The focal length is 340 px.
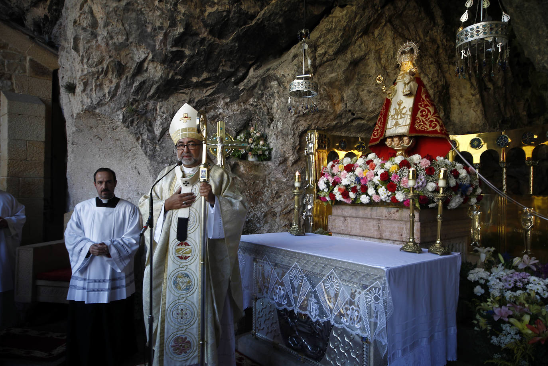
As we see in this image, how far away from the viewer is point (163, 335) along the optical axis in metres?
2.97

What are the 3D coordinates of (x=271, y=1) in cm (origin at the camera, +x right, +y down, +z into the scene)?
(-5, -332, 629)

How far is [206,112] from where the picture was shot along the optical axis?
6672mm

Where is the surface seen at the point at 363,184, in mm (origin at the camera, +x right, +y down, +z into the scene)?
(1021, 21, 3934)

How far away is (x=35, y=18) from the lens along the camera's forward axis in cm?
743

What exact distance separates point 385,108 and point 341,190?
201cm

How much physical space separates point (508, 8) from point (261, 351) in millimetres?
5661

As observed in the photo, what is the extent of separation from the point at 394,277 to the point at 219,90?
17.1ft

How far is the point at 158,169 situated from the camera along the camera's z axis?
631 cm

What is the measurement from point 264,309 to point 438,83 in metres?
5.95

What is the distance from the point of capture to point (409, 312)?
2633 mm

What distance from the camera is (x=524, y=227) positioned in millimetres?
5234

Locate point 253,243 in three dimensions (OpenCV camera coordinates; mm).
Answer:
(-233, 681, 3895)

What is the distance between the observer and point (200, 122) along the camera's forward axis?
2451 mm

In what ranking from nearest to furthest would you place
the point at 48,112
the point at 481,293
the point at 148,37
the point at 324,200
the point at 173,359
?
the point at 173,359 → the point at 481,293 → the point at 324,200 → the point at 148,37 → the point at 48,112

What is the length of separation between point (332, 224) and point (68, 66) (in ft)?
20.2

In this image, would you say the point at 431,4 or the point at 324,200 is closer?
the point at 324,200

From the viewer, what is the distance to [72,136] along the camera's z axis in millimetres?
6910

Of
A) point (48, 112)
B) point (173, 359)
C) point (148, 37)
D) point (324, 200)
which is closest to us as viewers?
point (173, 359)

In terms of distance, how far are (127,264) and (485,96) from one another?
8.16 m

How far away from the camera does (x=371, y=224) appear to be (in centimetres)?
402

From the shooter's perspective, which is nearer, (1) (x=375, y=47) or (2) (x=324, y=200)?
(2) (x=324, y=200)
